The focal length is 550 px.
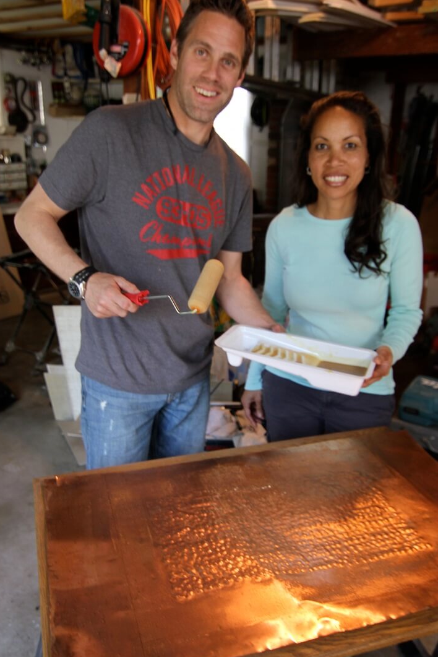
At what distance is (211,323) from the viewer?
1683 millimetres

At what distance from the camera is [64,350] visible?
290 cm

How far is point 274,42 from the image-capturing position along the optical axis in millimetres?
3463

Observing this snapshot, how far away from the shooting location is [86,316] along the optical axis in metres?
1.45

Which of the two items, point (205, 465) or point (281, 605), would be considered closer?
point (281, 605)

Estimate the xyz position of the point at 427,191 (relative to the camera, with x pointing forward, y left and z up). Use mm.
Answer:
(4960, -1863, 1219)

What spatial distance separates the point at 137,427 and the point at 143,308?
1.05ft

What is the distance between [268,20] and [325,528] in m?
3.21

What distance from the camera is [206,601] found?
0.93 meters

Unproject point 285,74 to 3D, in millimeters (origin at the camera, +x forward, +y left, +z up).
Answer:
(3767, -447, 1702)

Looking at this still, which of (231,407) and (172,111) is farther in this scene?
(231,407)

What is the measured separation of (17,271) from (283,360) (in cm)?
439

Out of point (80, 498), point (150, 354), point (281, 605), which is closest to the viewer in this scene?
point (281, 605)

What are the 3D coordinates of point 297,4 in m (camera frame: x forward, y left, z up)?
(2.59, -0.36, 1.48)

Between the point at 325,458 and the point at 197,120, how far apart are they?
917 millimetres

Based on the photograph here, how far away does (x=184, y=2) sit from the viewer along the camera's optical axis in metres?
2.56

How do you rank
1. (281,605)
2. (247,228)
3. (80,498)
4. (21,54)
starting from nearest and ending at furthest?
(281,605)
(80,498)
(247,228)
(21,54)

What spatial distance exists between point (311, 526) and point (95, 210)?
0.89 m

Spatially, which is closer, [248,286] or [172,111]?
[172,111]

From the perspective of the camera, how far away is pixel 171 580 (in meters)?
0.97

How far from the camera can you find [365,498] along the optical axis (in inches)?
49.1

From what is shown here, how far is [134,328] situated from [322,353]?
1.75 feet

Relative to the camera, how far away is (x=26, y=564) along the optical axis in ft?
7.23
